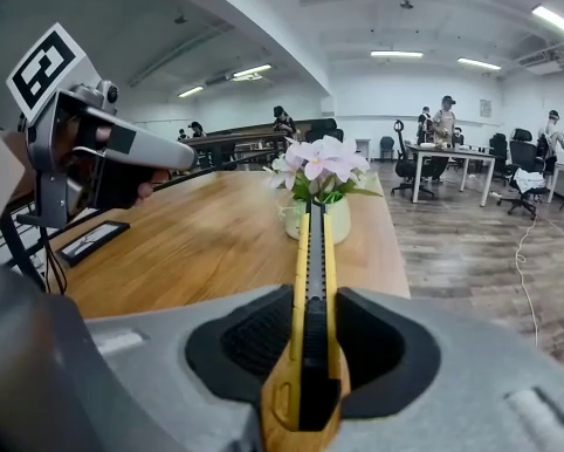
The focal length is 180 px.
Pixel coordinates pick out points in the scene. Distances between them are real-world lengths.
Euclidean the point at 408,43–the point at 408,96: 1.6 m
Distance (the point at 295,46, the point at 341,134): 1.7 m
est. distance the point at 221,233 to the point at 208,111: 7.7 m
